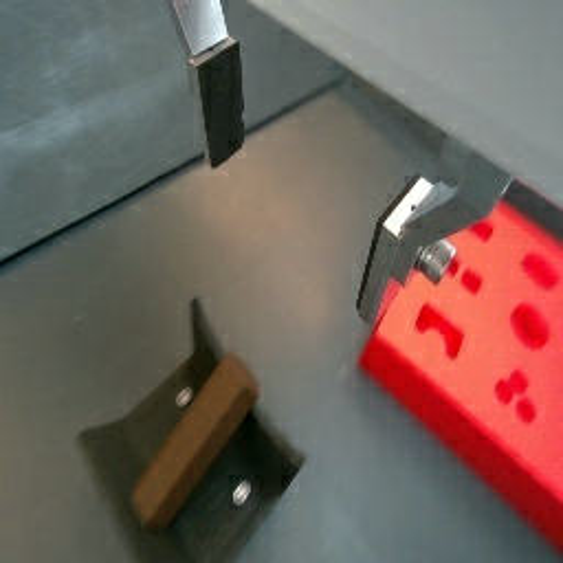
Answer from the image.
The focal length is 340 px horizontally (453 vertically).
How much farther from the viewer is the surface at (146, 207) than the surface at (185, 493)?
~14.8 centimeters

